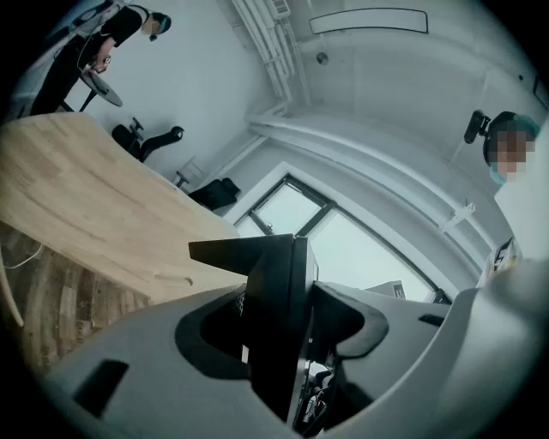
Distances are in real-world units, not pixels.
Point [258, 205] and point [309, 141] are 117 centimetres apart.
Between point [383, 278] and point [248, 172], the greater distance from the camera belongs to point [248, 172].
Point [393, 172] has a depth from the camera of 87 centimetres.
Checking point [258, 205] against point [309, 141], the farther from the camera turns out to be point [258, 205].
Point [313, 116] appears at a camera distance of 192 centimetres.
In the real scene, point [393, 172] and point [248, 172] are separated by 193 centimetres, point to point.
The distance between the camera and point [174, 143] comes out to 156 centimetres.
